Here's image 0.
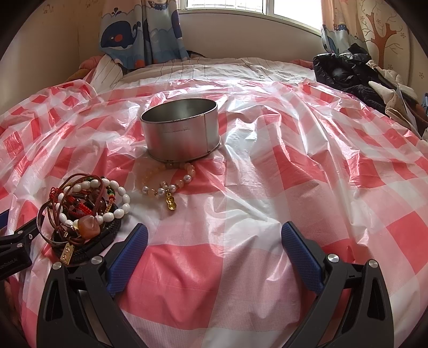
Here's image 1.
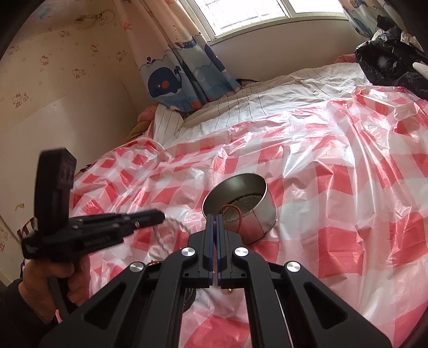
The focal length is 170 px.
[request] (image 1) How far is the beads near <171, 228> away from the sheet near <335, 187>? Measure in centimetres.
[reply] About 26.5 centimeters
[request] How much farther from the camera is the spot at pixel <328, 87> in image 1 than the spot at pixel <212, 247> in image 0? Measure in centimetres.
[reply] 39.2 centimeters
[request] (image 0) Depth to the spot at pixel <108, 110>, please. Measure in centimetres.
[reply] About 27.7 centimeters
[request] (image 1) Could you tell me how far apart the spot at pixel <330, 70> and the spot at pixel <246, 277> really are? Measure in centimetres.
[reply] About 99.7 centimeters
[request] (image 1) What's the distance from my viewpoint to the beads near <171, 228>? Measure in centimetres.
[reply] About 27.6 centimeters
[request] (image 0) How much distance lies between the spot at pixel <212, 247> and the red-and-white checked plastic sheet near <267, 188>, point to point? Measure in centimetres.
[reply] About 7.2 centimeters
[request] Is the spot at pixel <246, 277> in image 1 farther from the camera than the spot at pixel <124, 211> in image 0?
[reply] No
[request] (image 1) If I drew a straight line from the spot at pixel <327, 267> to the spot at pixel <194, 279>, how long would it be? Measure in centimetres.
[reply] About 13.2 centimeters
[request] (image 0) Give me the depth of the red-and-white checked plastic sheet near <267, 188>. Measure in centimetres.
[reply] About 14.1 centimeters
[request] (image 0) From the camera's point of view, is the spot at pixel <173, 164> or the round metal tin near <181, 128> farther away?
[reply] The spot at pixel <173, 164>
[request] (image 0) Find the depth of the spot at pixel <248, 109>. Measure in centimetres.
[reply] About 25.2 centimeters
